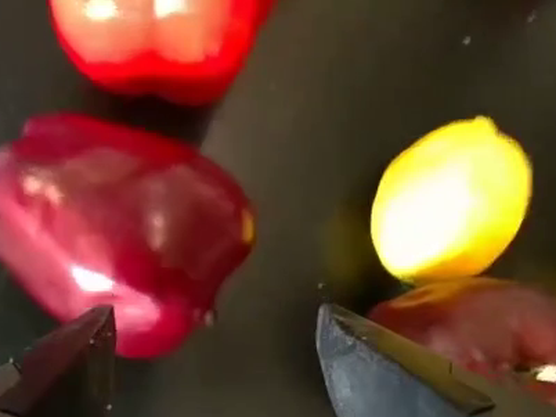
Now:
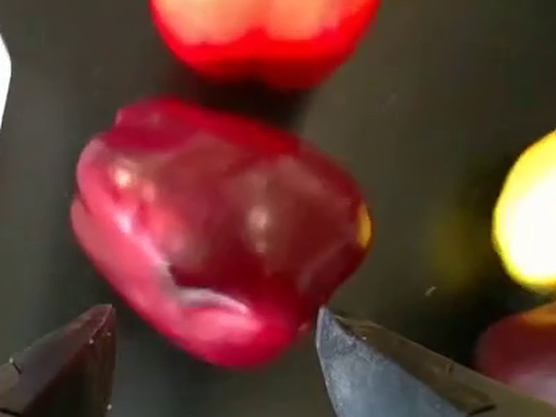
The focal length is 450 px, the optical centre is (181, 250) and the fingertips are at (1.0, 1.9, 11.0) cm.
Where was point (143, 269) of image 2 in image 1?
[50, 268]
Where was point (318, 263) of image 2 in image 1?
[210, 259]
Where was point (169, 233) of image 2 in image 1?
[74, 235]
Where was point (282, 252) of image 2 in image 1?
[178, 250]
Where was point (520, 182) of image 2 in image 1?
[388, 188]
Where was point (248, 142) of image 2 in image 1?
[145, 152]
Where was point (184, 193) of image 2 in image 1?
[87, 198]
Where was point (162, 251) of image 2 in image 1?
[67, 251]
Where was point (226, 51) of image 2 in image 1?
[125, 71]
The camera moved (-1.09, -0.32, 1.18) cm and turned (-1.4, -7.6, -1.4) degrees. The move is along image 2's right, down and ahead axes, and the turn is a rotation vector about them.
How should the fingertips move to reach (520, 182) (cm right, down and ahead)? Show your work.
Same point in image 1: (388, 188)
Lens distortion: small
Corrected for the turn = (388, 188) rotated by (1.4, 7.6, 1.4) degrees = (468, 178)
Parallax in x = 468 - 520 = -52 px
Pixels from centre = 468 - 181 = 287 px
Depth = (focal length * move right - pixels from centre * move ahead) / parallax = (450 * (-1.09) - 287 * 1.18) / (-52) = (-490.5 - 338.66) / (-52) = -829.16 / (-52) = 15.9 cm
Right of the camera ≈ 12.2 cm
Down from the camera ≈ -2.5 cm
Offset = (right, down, depth) - fingertips = (12.2, -2.5, 15.9) - (1.0, 1.9, 11.0) = (11.2, -4.4, 4.9) cm
Is that point where the fingertips would close? no
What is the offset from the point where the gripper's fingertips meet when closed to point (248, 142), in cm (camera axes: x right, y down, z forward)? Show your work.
Same point in image 1: (145, 152)
Lens distortion: small
Corrected for the turn = (145, 152) rotated by (1.4, 7.6, 1.4) degrees = (207, 140)
Parallax in x = 207 - 248 = -41 px
Pixels from centre = 207 - 181 = 26 px
Depth = (focal length * move right - pixels from centre * move ahead) / parallax = (450 * (-1.09) - 26 * 1.18) / (-41) = (-490.5 - 30.68) / (-41) = -521.18 / (-41) = 12.7 cm
Right of the camera = (x - centre x) * depth / focal length = (248 - 181) * 12.7 / 450 = 1.9 cm
Down from the camera = (y - centre y) * depth / focal length = (142 - 250) * 12.7 / 450 = -3.0 cm
Offset = (right, down, depth) - fingertips = (1.9, -3.0, 12.7) - (1.0, 1.9, 11.0) = (0.9, -4.9, 1.7) cm
Is that point where the fingertips would close? no
